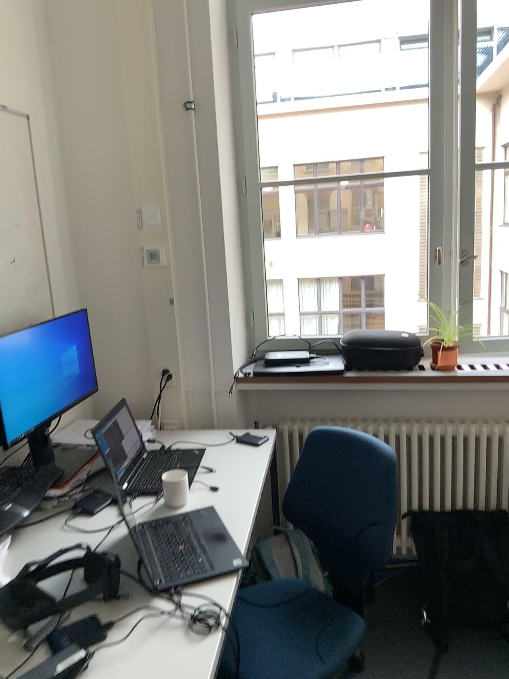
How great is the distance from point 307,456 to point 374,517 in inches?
12.1

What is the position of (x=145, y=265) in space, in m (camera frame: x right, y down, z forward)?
(-0.45, -0.28, 2.35)

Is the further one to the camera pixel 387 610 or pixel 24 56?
pixel 387 610

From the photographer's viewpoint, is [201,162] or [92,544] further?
[201,162]

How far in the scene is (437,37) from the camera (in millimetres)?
2314

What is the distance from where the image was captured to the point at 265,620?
167 centimetres

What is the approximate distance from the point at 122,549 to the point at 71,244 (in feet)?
4.44

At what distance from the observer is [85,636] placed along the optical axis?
1.18 m

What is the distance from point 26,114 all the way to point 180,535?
1.57 metres

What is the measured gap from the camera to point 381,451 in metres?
1.70

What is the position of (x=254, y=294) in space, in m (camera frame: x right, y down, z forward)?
(0.01, -0.17, 2.62)

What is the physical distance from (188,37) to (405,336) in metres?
1.48

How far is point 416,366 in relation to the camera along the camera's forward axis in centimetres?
239

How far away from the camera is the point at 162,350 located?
2438 mm

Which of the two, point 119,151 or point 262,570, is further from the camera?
point 119,151

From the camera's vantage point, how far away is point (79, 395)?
81.0 inches

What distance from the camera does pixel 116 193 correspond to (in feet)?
7.64

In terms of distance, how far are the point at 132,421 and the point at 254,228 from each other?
1004 millimetres

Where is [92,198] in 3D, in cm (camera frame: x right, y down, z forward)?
(-67, -56, 236)

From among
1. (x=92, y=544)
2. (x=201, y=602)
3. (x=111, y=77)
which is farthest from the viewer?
(x=111, y=77)

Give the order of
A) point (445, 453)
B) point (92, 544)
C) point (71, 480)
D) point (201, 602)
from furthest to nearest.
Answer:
point (445, 453)
point (71, 480)
point (92, 544)
point (201, 602)

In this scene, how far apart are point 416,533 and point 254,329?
3.75ft

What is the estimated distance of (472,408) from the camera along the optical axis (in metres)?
2.40
